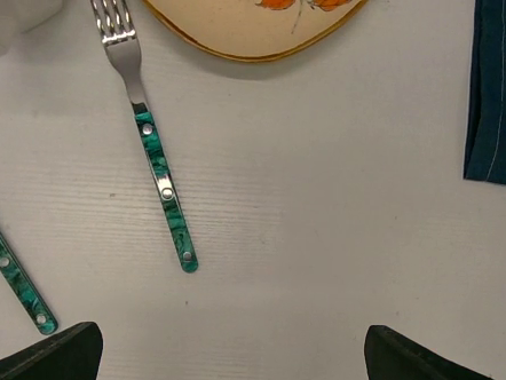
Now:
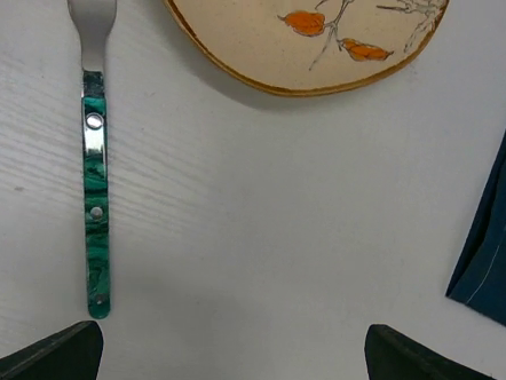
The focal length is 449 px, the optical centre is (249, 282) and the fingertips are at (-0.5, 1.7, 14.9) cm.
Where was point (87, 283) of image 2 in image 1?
[175, 246]
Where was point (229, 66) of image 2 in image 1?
[228, 54]
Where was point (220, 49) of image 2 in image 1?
[218, 44]
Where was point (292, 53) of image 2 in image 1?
[274, 26]
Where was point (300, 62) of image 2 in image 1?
[283, 30]
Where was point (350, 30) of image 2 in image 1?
out of view
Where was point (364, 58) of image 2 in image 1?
[335, 7]
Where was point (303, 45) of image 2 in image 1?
[282, 16]
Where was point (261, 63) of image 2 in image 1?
[252, 42]
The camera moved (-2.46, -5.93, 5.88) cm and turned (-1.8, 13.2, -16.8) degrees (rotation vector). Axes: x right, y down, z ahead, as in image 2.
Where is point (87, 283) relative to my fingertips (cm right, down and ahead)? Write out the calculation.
Same point in image 1: (175, 246)
Lens distortion: small
Corrected for the turn = (175, 246) rotated by (1.8, -13.2, 16.8) degrees = (81, 192)
Shift in y = 192 - 283 = -91 px
Pixels from centre = 192 - 282 = -90 px
Depth = (focal length * move down - pixels from centre * move ahead) / shift = (449 * (-5.93) - (-90) * 5.88) / (-91) = (-2662.57 - (-529.2)) / (-91) = -2133.37 / (-91) = 23.4 cm
Right of the camera = (x - centre x) * depth / focal length = (87 - 249) * 23.4 / 449 = -8.4 cm
Down from the camera = (y - centre y) * depth / focal length = (283 - 282) * 23.4 / 449 = 0.1 cm
From the fingertips = (right, down, depth) - fingertips = (-8.4, 0.1, 23.4) - (-0.5, 1.7, 14.9) = (-7.9, -1.6, 8.5) cm
If I closed now, would that point be between the fingertips? no
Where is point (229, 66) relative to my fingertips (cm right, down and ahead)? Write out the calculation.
Same point in image 1: (228, 54)
Lens distortion: small
Corrected for the turn = (228, 54) rotated by (1.8, -13.2, 16.8) degrees = (195, 20)
Shift in y = 20 - 66 = -46 px
Pixels from centre = 20 - 282 = -262 px
Depth = (focal length * move down - pixels from centre * move ahead) / shift = (449 * (-5.93) - (-262) * 5.88) / (-46) = (-2662.57 - (-1540.56)) / (-46) = -1122.01 / (-46) = 24.4 cm
Right of the camera = (x - centre x) * depth / focal length = (229 - 249) * 24.4 / 449 = -1.1 cm
Down from the camera = (y - centre y) * depth / focal length = (66 - 282) * 24.4 / 449 = -11.7 cm
From the fingertips = (right, down, depth) - fingertips = (-1.1, -11.7, 24.4) - (-0.5, 1.7, 14.9) = (-0.6, -13.4, 9.5) cm
If I closed now, would that point be between the fingertips? no
